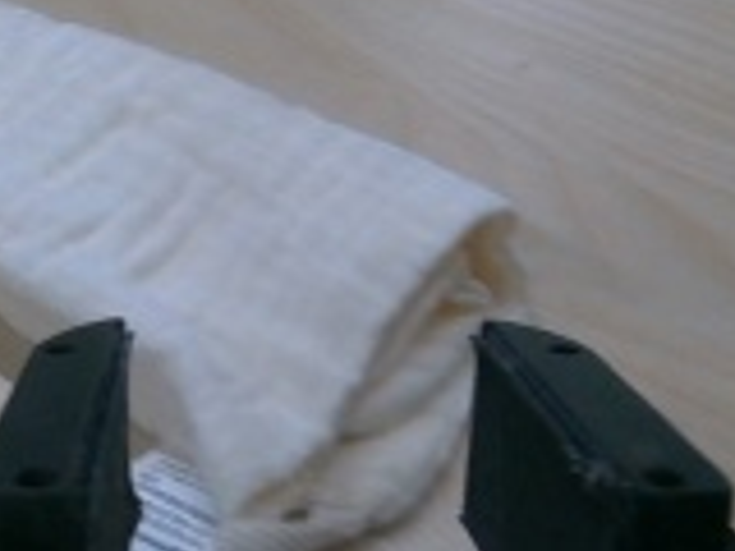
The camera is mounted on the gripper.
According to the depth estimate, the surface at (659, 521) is 7.1 centimetres from the camera.
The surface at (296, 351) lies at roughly 17.3 centimetres from the camera.
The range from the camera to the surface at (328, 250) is 18.3 centimetres.
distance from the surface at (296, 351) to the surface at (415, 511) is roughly 3.4 centimetres
